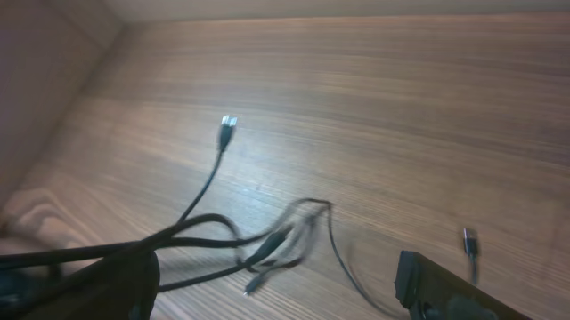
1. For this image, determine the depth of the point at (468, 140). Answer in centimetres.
38.9
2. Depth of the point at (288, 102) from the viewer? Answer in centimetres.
53.7
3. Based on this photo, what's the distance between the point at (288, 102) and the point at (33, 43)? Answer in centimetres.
72.8
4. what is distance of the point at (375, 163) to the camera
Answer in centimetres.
42.7
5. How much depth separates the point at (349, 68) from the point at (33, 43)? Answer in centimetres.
23.9
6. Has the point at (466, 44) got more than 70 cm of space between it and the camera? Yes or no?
no
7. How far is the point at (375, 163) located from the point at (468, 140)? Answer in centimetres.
12.6
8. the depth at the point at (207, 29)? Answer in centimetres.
73.7
